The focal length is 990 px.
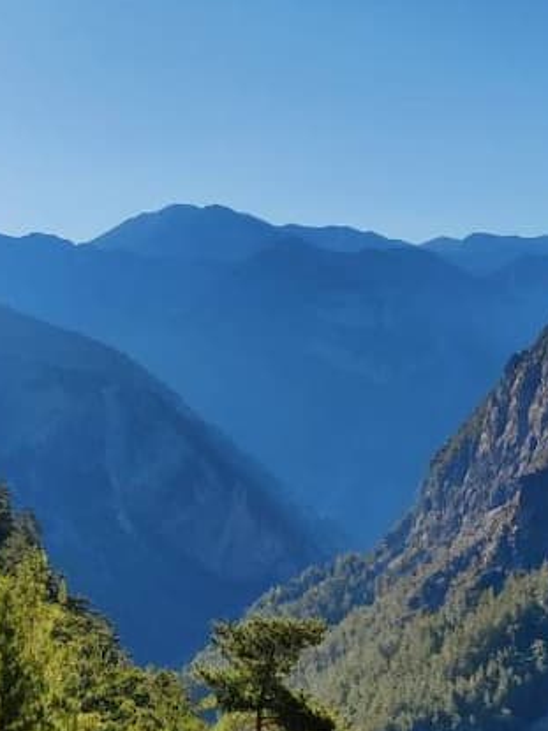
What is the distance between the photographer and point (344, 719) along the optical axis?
2388 cm

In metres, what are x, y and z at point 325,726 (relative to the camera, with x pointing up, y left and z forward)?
(-7.99, -1.07, 22.61)

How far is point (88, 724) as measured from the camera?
115ft

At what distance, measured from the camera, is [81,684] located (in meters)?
46.2

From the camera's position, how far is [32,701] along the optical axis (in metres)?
19.9

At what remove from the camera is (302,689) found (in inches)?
975

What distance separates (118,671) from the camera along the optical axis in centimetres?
5399

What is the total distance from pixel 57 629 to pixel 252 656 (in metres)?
25.7

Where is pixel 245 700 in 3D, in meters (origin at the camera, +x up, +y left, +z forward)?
(-7.41, 0.68, 22.41)

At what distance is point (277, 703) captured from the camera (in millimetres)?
22216

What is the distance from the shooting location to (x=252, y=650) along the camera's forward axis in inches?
871

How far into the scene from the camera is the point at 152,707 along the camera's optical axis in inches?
2138

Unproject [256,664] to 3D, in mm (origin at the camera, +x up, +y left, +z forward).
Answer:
(-6616, 439, 22347)
